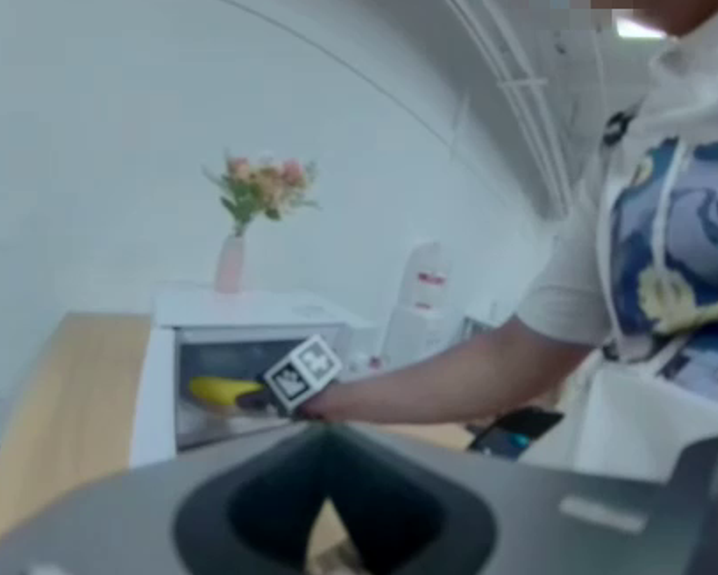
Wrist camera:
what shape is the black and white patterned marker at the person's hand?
It's a cube, with square faces.
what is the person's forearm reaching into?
a white box-like unit with an open front
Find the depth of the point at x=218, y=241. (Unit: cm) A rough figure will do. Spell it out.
one hundred one centimetres
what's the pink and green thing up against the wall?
a bunch of flowers in a vase
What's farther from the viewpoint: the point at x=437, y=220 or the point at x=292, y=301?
the point at x=437, y=220
